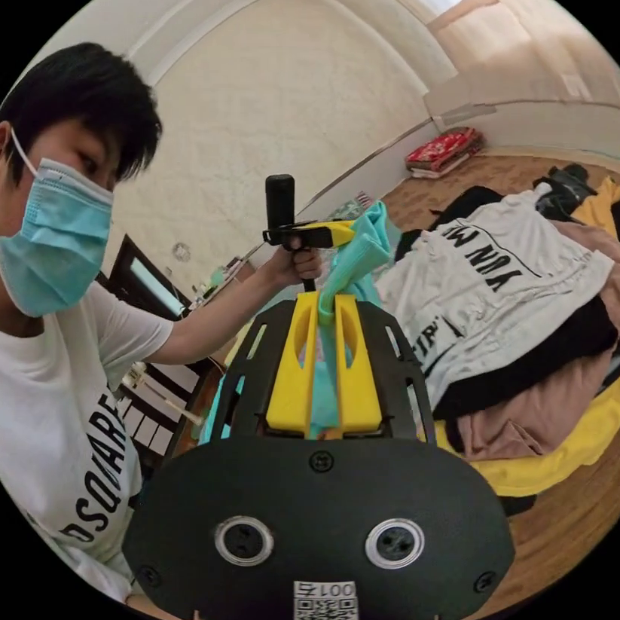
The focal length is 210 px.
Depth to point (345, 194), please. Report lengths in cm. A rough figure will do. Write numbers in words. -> Two hundred ten centimetres
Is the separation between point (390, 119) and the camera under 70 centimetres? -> No
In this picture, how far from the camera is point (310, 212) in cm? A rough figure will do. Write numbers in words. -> Two hundred twenty-four centimetres
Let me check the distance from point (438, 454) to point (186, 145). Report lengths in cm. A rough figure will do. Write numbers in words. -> Two hundred eighty-four centimetres
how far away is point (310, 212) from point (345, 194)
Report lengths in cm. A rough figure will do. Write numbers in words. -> Forty-five centimetres
